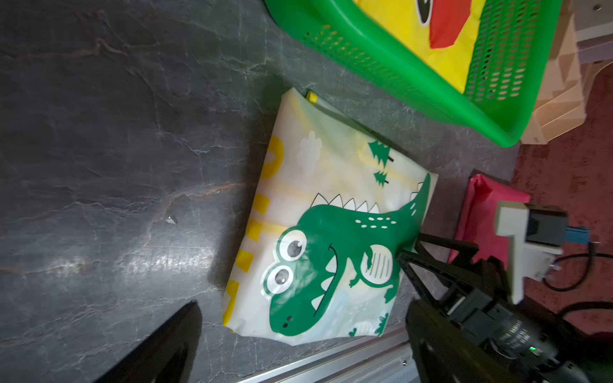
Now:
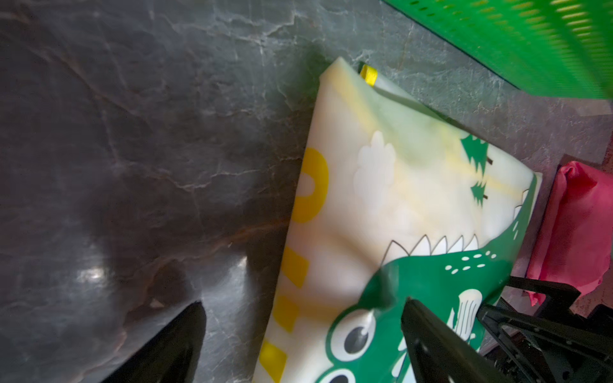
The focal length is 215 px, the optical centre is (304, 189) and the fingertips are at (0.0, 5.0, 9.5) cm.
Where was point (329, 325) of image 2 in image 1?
[278, 237]
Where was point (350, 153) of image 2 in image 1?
[295, 140]
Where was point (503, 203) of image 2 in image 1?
[401, 188]
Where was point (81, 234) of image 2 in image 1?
[135, 169]
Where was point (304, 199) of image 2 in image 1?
[268, 165]
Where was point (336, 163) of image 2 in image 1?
[287, 145]
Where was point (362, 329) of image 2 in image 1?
[298, 243]
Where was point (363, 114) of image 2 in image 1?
[305, 120]
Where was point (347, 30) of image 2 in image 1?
[299, 69]
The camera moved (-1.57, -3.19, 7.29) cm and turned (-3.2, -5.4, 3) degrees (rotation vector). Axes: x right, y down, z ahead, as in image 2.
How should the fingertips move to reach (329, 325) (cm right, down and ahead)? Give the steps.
Same point in image 1: (278, 237)
Lens distortion: small
Corrected for the turn = (278, 237) rotated by (3.2, 5.4, -3) degrees = (301, 225)
Parallax in y = 225 - 325 = -100 px
Pixels from centre = 225 - 189 = 36 px
Depth = (focal length * move down - pixels from centre * move ahead) / parallax = (215 * (-3.19) - 36 * 7.29) / (-100) = (-685.85 - 262.44) / (-100) = -948.29 / (-100) = 9.5 cm
Right of the camera ~ 1.1 cm
Down from the camera ~ 5.6 cm
Offset = (right, down, depth) - fingertips = (1.1, 5.6, 9.5) - (0.0, 5.0, 9.5) = (1.1, 0.6, 0.0) cm
Between the fingers? yes
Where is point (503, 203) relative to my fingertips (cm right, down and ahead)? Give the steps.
Same point in image 1: (401, 188)
Lens distortion: small
Corrected for the turn = (401, 188) rotated by (3.2, 5.4, -3) degrees = (426, 170)
Parallax in x = 426 - 503 = -77 px
Pixels from centre = 426 - 304 = 122 px
Depth = (focal length * move right - pixels from centre * move ahead) / parallax = (215 * (-1.57) - 122 * 7.29) / (-77) = (-337.55 - 889.38) / (-77) = -1226.93 / (-77) = 15.9 cm
Right of the camera = (x - centre x) * depth / focal length = (503 - 304) * 15.9 / 215 = 14.7 cm
Down from the camera = (y - centre y) * depth / focal length = (203 - 189) * 15.9 / 215 = 1.0 cm
Offset = (right, down, depth) - fingertips = (14.7, 1.0, 15.9) - (0.0, 5.0, 9.5) = (14.7, -4.0, 6.4) cm
Between the fingers? no
